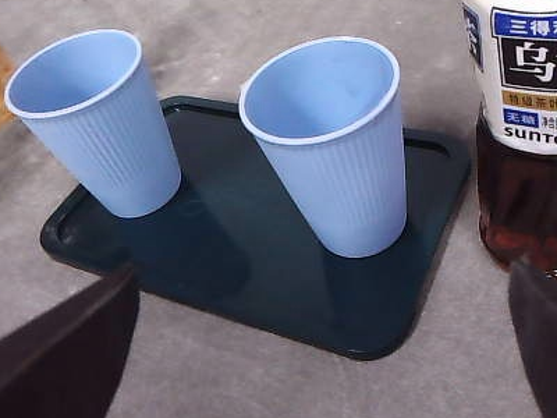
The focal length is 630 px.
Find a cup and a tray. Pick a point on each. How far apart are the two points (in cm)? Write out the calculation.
Cup: at (121, 128), depth ≈ 37.3 cm
Tray: at (230, 250), depth ≈ 38.9 cm
Difference in the image plane ≈ 9.7 cm
Depth difference = 38.9 − 37.3 = 1.6 cm
Total distance = √(difference in the image plane² + depth difference²) = √(9.7² + 1.6²) = 9.8 cm
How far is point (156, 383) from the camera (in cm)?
33.9
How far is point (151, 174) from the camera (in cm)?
40.9
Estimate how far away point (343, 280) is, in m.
0.354
